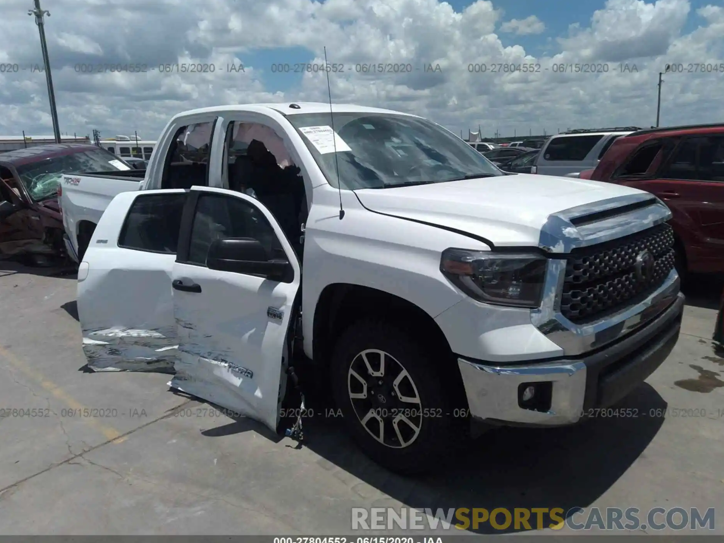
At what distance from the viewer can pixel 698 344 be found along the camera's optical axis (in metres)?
5.06

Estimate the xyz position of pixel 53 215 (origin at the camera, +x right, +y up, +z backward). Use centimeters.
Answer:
(-469, 84, -876)

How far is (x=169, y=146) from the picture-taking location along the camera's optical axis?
16.8 feet

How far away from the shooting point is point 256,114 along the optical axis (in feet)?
13.4

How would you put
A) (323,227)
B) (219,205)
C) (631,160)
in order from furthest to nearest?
(631,160)
(219,205)
(323,227)

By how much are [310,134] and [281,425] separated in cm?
194

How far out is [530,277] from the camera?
2653 mm

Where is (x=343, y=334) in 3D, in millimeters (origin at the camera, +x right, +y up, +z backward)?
(-109, -362, -3322)

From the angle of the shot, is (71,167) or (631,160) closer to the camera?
(631,160)

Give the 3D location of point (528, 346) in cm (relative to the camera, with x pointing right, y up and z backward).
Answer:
(75, -34, -259)

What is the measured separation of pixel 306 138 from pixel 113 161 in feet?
24.9

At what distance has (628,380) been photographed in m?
2.90

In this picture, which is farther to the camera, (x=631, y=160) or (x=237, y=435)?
(x=631, y=160)

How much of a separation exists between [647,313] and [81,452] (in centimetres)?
354

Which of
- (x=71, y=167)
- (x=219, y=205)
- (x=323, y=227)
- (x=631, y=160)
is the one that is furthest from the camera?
(x=71, y=167)

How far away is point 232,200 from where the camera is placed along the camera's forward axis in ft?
13.0

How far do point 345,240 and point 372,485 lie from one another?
137 cm

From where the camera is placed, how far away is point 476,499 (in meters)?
3.06

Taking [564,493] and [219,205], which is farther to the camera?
[219,205]

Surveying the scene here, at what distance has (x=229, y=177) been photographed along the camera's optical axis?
15.2 feet

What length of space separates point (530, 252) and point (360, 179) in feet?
4.18

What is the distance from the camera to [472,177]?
4.02 metres

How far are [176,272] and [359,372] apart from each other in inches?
65.7
